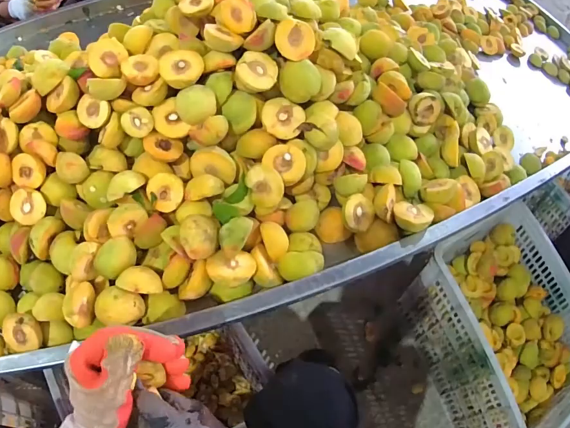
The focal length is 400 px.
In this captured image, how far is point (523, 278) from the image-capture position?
2.865ft

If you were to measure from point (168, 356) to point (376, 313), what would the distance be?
73.5 cm

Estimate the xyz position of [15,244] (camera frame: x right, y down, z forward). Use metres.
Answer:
(-0.404, 0.054, 0.504)

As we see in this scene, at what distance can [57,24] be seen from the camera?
0.945m

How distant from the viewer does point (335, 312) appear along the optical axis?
39.18 inches

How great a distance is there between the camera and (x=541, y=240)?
846mm

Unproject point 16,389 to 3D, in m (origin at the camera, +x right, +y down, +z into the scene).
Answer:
(-0.611, 0.448, 0.728)

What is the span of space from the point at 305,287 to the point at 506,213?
676 mm

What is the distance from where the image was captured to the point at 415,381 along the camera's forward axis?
909 mm

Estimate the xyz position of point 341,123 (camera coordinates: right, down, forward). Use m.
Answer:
(0.092, -0.139, 0.613)

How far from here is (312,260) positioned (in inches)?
22.31

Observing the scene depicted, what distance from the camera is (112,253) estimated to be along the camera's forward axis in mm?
509

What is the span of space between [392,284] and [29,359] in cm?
88.0

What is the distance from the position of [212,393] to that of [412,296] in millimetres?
502

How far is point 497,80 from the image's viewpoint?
99.2cm

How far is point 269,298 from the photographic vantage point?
52.8 cm
